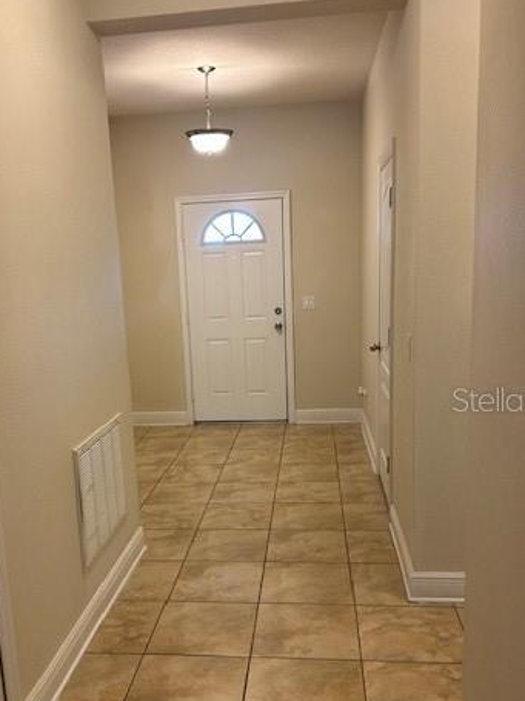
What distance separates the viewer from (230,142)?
19.4 feet

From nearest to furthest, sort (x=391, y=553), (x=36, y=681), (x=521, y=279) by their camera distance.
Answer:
(x=521, y=279) < (x=36, y=681) < (x=391, y=553)

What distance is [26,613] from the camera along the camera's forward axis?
2.14 meters

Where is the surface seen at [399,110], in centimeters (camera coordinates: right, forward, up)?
(66, 333, 115)

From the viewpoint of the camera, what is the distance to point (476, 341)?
1.81 meters

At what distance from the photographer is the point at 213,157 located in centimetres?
597

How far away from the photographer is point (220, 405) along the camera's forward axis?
20.7ft

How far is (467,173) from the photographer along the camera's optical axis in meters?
2.70

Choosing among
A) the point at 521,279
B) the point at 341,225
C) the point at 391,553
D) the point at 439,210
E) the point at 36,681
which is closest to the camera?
the point at 521,279

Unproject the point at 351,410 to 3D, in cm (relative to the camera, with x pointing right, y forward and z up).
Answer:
(83, 617, -56)

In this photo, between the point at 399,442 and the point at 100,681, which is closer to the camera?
the point at 100,681

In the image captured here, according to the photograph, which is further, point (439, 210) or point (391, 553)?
point (391, 553)

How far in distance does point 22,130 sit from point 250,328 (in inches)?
157

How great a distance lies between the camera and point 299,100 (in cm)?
572

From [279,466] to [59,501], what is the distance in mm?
2659

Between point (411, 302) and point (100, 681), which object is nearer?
point (100, 681)

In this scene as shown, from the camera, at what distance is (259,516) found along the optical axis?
156 inches

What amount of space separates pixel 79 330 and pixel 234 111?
149 inches

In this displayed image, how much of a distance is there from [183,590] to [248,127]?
13.8ft

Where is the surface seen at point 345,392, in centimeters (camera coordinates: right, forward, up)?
(77, 617, -39)

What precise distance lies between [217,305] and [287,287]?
660 millimetres

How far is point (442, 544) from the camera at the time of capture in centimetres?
290

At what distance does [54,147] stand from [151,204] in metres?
3.56
